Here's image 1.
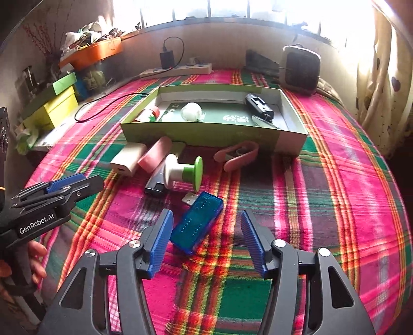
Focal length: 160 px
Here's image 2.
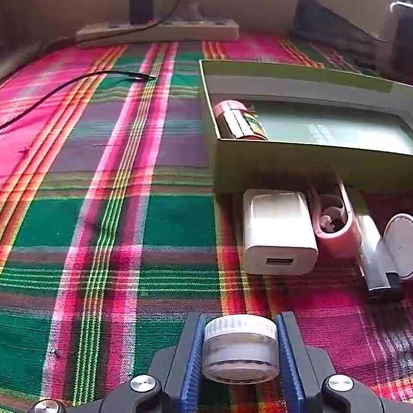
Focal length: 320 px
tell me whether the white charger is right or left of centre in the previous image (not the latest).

left

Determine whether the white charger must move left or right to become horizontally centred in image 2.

left

